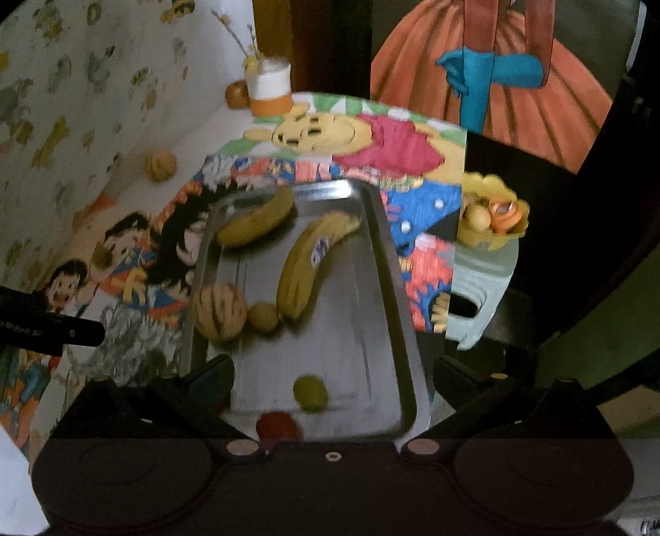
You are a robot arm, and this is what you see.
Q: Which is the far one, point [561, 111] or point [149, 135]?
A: point [561, 111]
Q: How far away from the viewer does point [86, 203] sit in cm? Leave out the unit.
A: 32.8
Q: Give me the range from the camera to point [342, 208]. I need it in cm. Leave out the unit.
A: 35.1
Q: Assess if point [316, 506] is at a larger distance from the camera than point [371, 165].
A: No.
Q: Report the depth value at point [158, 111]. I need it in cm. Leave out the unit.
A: 38.5
